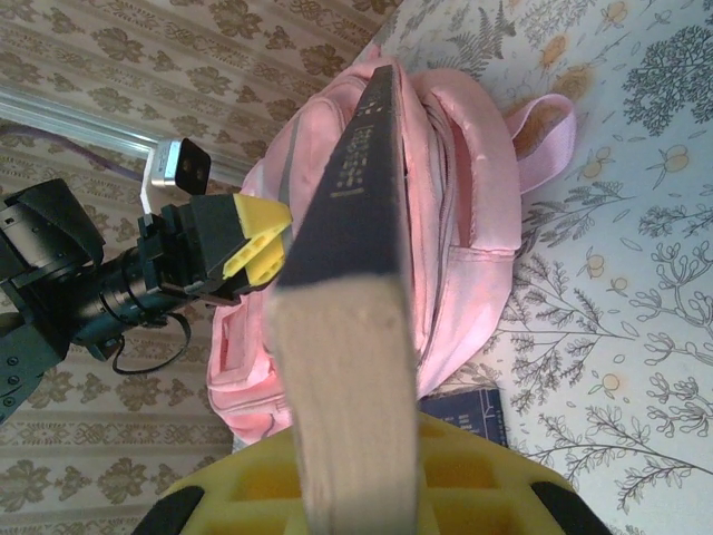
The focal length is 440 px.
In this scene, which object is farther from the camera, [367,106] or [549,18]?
[549,18]

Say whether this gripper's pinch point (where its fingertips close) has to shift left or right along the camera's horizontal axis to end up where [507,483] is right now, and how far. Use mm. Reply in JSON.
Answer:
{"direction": "right", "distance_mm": 20}

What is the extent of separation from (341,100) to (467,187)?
0.14 metres

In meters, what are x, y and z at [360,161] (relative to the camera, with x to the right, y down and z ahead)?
(0.000, -0.019, 0.077)

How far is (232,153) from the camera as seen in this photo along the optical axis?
35.75 inches

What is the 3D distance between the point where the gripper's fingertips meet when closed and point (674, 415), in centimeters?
19.5

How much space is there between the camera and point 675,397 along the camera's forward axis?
210 mm

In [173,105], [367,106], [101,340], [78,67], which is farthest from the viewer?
[173,105]

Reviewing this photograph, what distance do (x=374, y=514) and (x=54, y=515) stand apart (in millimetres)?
817

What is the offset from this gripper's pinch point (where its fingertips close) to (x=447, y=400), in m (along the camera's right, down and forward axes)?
(0.066, 0.066, 0.239)

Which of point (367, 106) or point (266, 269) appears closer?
point (367, 106)

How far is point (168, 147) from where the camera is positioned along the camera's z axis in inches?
13.40

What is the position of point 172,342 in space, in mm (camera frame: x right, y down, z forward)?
(-343, 138, 792)

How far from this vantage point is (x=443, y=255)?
0.897 feet

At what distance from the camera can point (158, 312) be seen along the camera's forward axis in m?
0.33

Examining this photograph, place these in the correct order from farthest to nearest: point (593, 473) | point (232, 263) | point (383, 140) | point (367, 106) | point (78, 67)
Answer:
point (78, 67) > point (232, 263) > point (593, 473) > point (367, 106) > point (383, 140)

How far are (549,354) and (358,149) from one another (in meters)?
0.24

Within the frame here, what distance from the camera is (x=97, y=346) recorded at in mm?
334

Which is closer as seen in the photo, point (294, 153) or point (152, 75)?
point (294, 153)

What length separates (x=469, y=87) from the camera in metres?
0.30

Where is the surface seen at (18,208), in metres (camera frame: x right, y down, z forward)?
(-0.232, -0.040, 0.292)

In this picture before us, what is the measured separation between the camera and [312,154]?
35.5 cm

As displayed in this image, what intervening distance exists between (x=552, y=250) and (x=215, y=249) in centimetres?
22.3

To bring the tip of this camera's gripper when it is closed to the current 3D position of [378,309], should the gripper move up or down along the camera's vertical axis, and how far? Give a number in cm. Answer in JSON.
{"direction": "up", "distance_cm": 3.1}

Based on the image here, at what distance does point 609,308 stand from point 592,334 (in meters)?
0.02

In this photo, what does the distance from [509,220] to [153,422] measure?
2.323 feet

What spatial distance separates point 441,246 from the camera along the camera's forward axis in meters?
0.27
